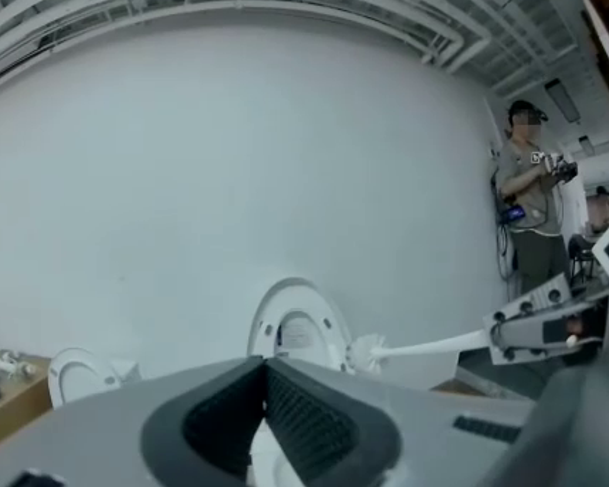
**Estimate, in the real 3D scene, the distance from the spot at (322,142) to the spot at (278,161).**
24.9cm

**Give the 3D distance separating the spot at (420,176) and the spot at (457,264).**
57.6cm

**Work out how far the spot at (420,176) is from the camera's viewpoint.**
117.5cm

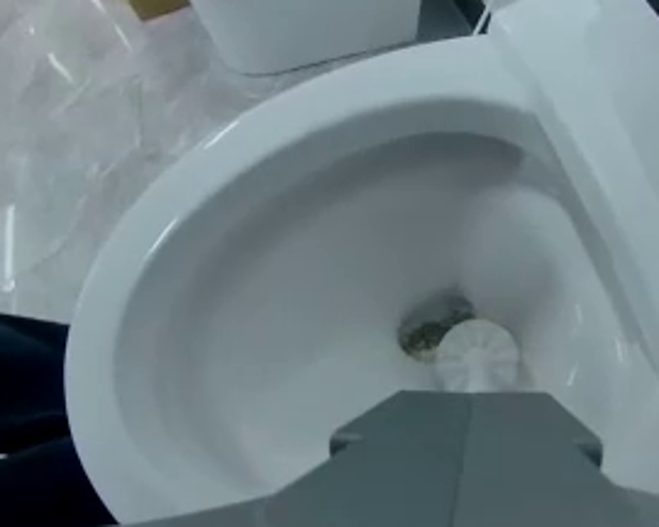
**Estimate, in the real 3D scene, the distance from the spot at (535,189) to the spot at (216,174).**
27.5cm

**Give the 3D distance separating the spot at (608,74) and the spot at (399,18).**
66.8cm

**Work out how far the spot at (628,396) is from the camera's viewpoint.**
19.3cm

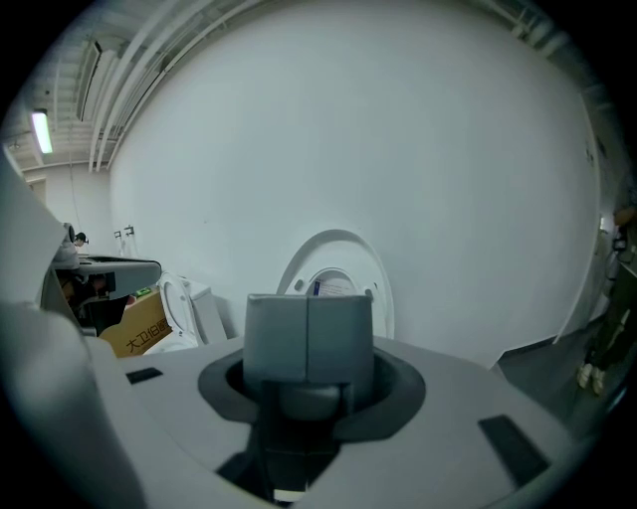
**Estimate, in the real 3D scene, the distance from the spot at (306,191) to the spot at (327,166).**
11.8cm

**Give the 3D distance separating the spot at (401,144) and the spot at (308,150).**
32.6cm

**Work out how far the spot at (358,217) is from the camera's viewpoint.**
49.8cm

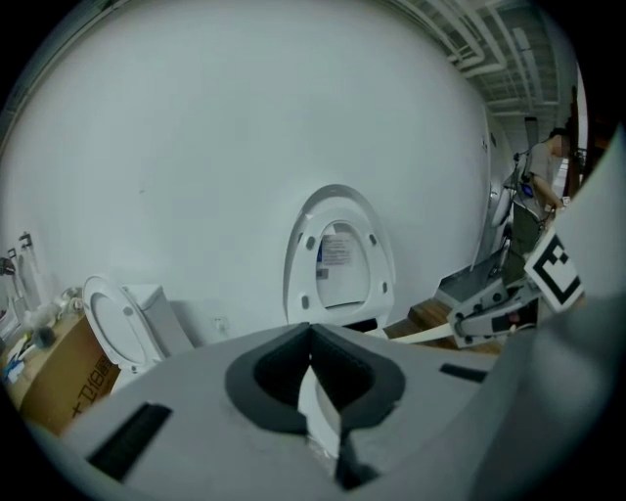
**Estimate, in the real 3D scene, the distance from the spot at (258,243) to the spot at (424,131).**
101.7cm

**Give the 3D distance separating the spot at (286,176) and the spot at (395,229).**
57.3cm

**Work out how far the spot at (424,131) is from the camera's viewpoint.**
55.8cm

